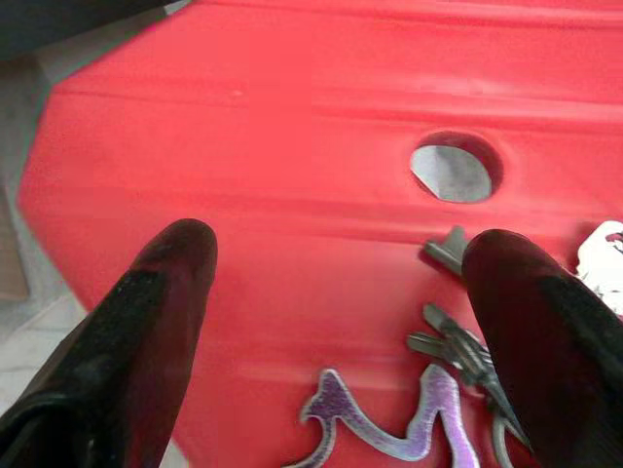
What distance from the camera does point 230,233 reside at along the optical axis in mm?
131

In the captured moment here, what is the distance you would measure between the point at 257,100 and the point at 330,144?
34 millimetres

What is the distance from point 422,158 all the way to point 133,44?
0.415 ft

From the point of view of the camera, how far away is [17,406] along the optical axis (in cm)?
5.2

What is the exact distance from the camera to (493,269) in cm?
8.6

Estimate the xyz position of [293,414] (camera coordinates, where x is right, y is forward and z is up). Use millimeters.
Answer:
(-6, 111, -54)

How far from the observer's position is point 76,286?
5.03 inches

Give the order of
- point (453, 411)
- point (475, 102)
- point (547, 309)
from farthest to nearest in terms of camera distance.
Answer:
point (475, 102) > point (453, 411) > point (547, 309)

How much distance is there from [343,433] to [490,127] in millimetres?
118

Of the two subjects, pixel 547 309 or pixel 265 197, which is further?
pixel 265 197

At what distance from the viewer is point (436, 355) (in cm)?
11.3

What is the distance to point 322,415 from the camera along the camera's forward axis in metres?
0.110

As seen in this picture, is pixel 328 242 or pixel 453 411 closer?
pixel 453 411

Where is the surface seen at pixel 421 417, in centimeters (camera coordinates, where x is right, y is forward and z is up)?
(3.0, 10.8, -5.3)

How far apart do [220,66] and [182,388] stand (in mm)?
127

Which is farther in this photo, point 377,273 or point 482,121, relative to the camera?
point 482,121

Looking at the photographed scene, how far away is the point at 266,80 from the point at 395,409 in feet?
0.411

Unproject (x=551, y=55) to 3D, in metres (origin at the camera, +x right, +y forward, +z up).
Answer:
(0.096, 0.158, 0.069)

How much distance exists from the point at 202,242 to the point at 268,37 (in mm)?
110

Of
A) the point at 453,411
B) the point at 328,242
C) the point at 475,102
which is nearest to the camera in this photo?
the point at 453,411

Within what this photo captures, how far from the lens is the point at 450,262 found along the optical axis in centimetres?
12.2

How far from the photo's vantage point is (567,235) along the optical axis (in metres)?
0.129

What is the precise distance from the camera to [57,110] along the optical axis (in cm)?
15.1
